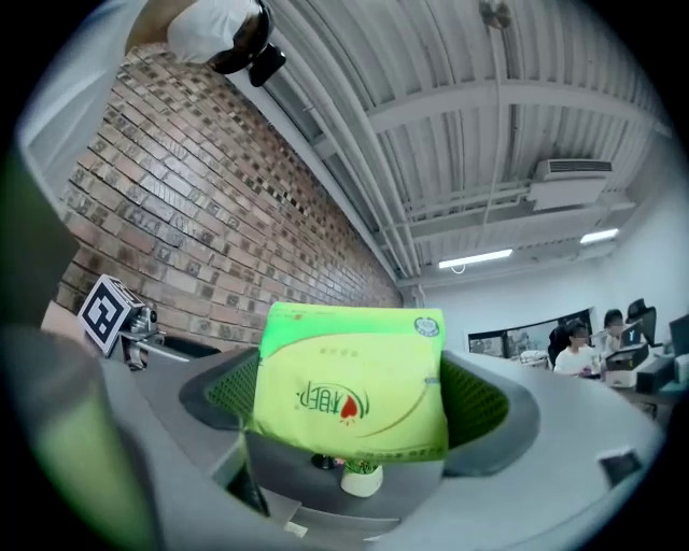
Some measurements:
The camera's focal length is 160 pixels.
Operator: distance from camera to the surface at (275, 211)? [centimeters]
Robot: about 80.2 cm
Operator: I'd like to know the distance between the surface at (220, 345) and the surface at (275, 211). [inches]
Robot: about 27.1 in
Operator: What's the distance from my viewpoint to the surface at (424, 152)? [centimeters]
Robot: about 139.0 cm
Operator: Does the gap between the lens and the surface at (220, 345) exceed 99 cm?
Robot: no
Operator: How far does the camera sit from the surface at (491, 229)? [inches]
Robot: about 79.9 in
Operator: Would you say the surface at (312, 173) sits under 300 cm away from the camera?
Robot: yes
